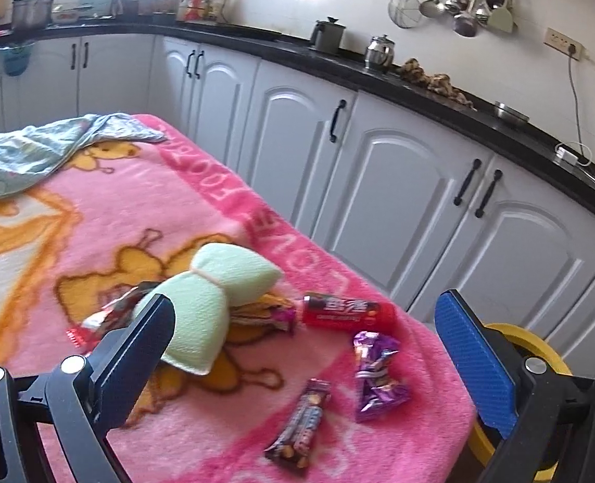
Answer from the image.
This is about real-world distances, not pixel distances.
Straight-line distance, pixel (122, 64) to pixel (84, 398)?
172.2 cm
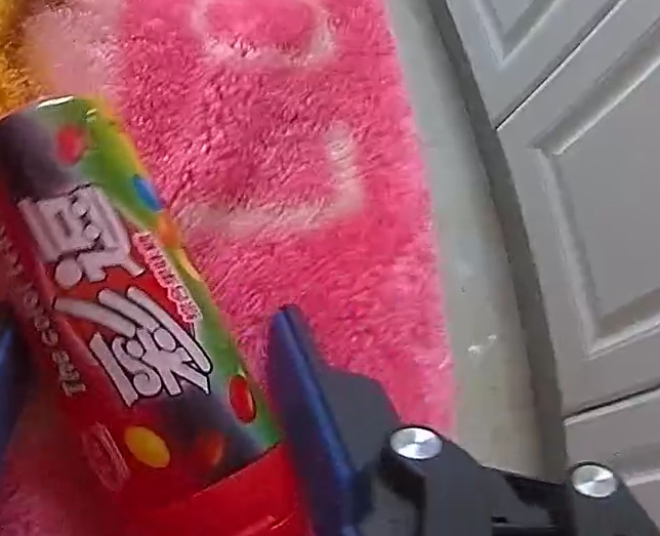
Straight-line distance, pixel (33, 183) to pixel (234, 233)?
5.0 cm
